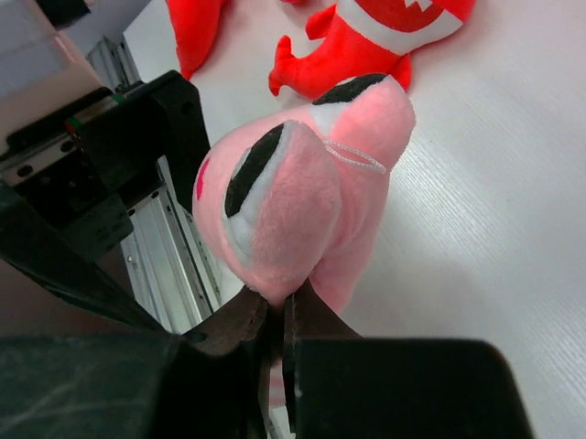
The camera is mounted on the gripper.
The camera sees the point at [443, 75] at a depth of 34.6cm.
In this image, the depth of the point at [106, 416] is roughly 3.0cm.
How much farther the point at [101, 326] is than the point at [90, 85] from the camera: 33.4cm.
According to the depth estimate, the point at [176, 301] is 44.7cm from the camera.
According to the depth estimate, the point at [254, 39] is 48.9cm from the camera.
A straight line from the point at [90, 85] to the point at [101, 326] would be 43.2cm long.
